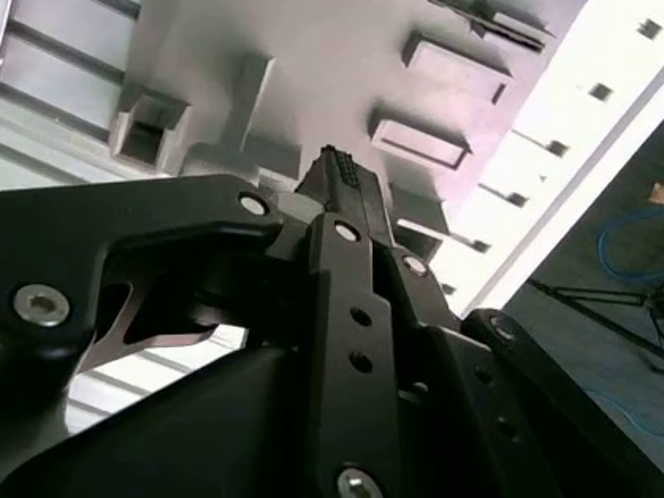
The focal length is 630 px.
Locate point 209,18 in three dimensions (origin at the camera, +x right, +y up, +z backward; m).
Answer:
(-0.065, 0.124, -0.330)

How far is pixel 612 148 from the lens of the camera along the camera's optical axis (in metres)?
0.382

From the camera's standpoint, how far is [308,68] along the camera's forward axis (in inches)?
13.59

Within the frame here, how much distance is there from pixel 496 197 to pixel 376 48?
126mm

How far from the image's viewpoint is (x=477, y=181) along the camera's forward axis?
38.6 centimetres

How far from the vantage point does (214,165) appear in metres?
0.231

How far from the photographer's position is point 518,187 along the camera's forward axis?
15.60 inches

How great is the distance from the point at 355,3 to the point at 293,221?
0.760ft

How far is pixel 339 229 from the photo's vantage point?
0.413 ft

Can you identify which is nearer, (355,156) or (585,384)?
(355,156)

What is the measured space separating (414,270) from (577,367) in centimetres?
163.0

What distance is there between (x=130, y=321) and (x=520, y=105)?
305mm

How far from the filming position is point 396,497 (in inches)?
2.74

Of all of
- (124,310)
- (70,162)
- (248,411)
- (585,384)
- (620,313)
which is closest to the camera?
(248,411)

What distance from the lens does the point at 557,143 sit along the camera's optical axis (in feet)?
1.261

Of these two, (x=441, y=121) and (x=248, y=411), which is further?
(x=441, y=121)

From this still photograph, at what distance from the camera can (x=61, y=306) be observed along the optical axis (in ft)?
0.249

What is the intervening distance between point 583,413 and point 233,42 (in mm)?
283

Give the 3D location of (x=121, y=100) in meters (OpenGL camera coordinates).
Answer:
(-0.123, 0.086, -0.356)

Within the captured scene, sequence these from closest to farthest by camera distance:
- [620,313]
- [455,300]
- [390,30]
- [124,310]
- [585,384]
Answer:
[124,310] → [390,30] → [455,300] → [620,313] → [585,384]

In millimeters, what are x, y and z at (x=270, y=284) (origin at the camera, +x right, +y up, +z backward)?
(-12, -7, -117)

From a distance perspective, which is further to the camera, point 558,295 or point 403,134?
point 558,295

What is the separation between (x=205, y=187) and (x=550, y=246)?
34.7 cm
